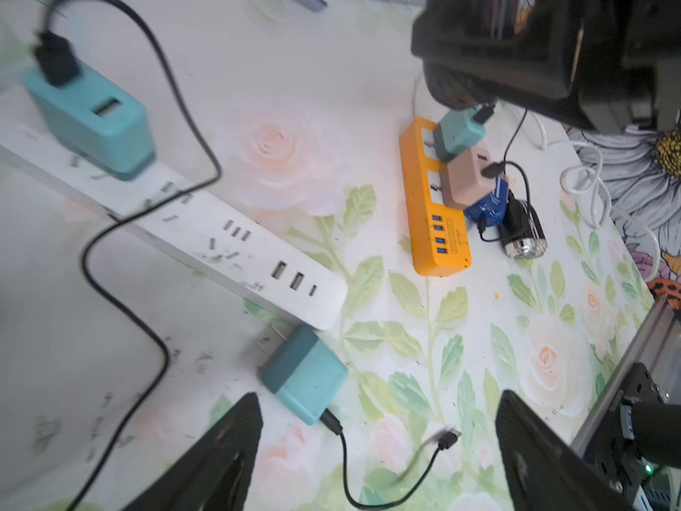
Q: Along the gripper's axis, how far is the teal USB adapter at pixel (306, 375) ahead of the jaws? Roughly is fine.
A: 0.07 meters
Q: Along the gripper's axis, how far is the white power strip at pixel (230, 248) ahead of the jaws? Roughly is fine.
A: 0.11 meters
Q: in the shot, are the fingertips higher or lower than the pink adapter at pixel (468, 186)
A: Lower
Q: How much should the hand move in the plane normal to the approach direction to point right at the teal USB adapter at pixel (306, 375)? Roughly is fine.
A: Left: 0.05 meters; down: 0.07 meters
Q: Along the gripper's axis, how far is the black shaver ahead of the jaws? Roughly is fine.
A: 0.25 meters
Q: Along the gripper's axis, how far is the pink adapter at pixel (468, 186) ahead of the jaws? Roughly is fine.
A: 0.20 meters
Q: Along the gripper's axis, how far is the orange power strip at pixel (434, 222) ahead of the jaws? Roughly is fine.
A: 0.20 meters
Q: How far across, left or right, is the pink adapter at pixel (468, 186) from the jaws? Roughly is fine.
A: Right: 0.08 meters
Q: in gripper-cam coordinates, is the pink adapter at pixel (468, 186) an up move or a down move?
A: Up
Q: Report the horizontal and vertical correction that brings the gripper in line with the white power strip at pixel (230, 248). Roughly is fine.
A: Left: 0.10 meters; up: 0.00 meters
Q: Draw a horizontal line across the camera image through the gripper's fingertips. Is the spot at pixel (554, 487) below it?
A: Yes
